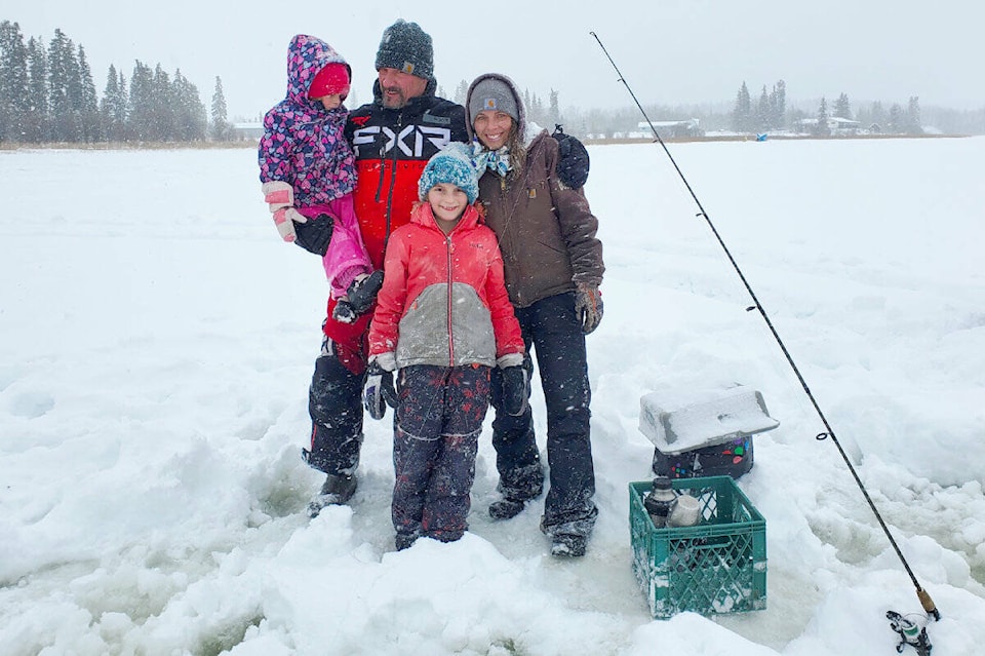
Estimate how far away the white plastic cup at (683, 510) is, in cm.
283.8
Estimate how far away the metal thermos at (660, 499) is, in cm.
291.5
